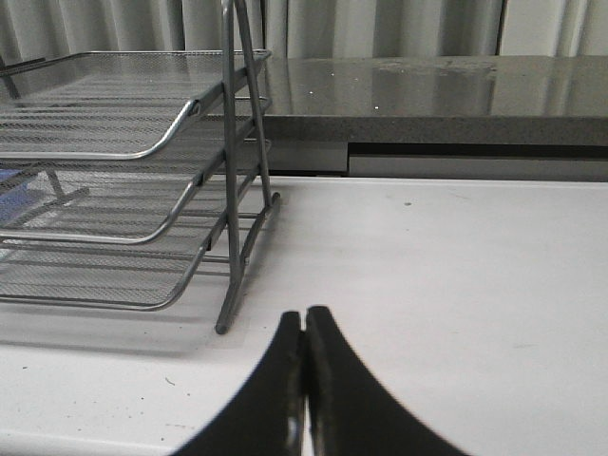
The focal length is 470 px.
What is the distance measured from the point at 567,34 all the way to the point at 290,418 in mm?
1380

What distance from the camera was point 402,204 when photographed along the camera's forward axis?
620 millimetres

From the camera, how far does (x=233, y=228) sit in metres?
0.43

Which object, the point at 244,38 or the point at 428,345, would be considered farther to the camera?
the point at 244,38

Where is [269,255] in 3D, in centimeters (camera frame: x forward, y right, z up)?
(51.3, -3.5, -4.2)

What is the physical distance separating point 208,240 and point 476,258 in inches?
11.19

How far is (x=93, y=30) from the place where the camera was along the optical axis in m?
1.27

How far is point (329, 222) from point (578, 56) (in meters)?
0.96

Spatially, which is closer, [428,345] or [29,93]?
[428,345]

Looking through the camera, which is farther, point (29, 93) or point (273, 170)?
point (273, 170)

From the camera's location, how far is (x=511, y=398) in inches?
13.07

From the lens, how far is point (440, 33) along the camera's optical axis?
1241mm

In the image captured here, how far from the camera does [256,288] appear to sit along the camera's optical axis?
458mm

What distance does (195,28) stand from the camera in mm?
1278

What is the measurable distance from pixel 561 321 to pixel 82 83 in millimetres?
586

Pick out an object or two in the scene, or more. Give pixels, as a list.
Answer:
- rack (124,190)

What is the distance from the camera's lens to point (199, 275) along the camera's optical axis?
1.575ft

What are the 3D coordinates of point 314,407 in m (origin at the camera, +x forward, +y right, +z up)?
(0.089, 0.003, -0.036)
